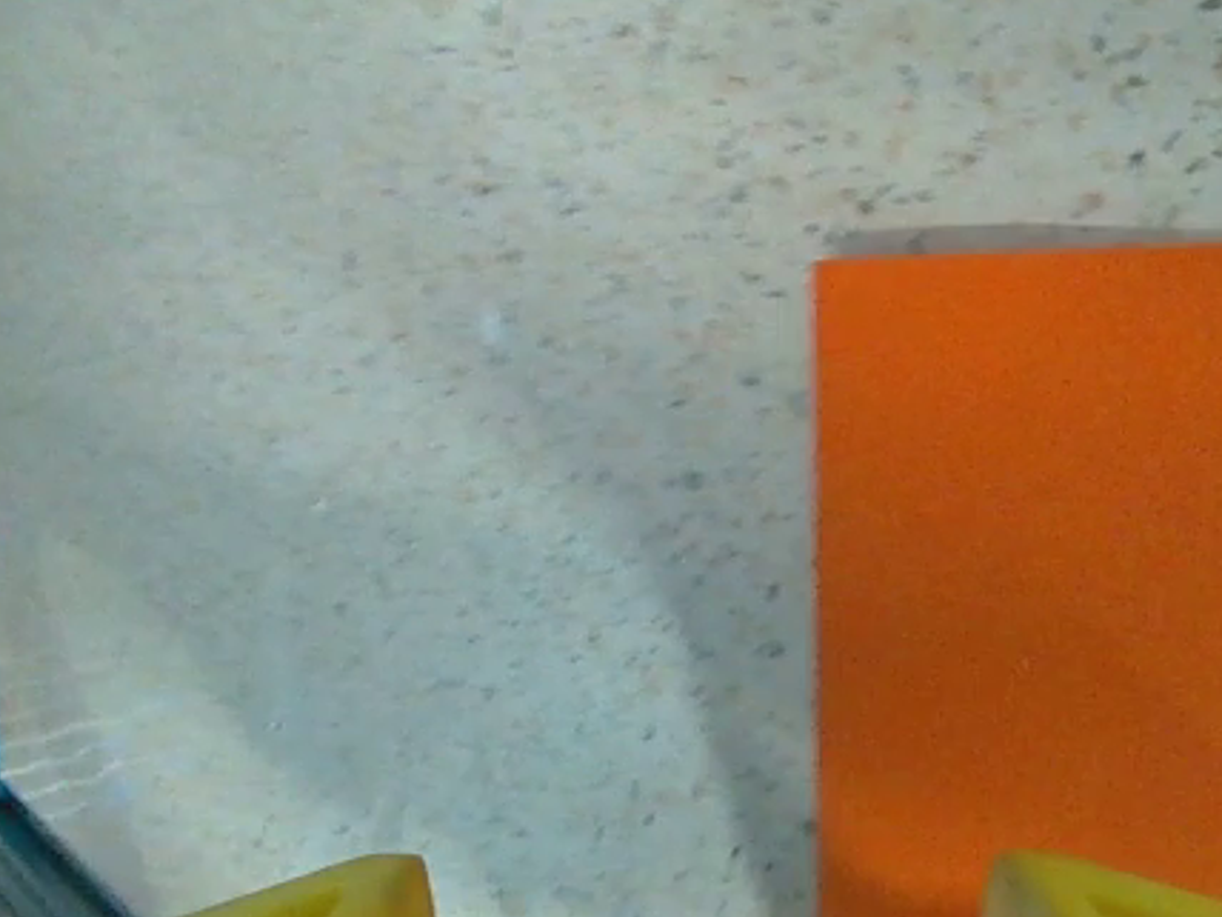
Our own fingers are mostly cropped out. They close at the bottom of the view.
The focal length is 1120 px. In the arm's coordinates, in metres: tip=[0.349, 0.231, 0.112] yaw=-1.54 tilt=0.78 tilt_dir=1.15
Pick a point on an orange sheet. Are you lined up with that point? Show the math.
Orange sheet: pixel (1137, 489)
Going straight down, the gripper lands at: (1165, 639)
Gap right in the image: about -0.005 m
Gap up in the image: about 0.023 m
Image right, in the arm's axes = (cos(yaw), sin(yaw)) = (cos(-1.54), sin(-1.54)) = (0.031, -1.000)
Image up, in the arm's axes = (-sin(yaw), cos(yaw)) = (1.000, 0.031)
Move = gap right * image right + gap up * image up = -0.005 * (0.031, -1.000) + 0.023 * (1.000, 0.031) = (0.023, 0.006) m
New position = tip + move = (0.349, 0.231) + (0.023, 0.006) = (0.372, 0.237) m
Distance to move = sqrt(0.023^2 + 0.006^2) = 0.024 m
Lined up (within 0.02 m)? 0.024 >= 0.02, so no
